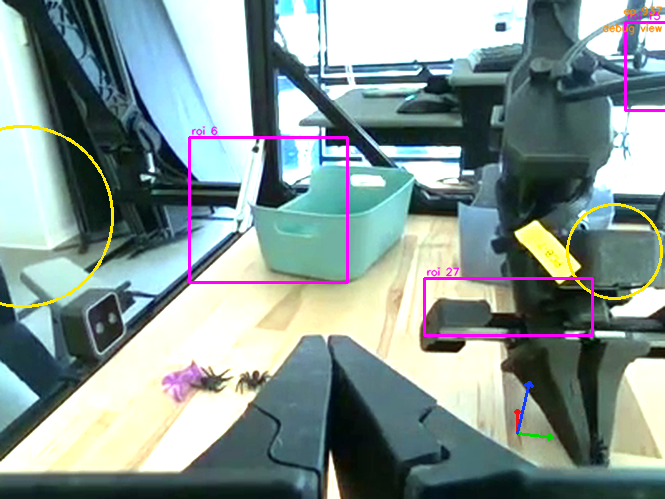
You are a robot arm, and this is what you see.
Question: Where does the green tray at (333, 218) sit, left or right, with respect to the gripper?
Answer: right

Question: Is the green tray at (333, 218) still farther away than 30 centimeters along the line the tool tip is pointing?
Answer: yep

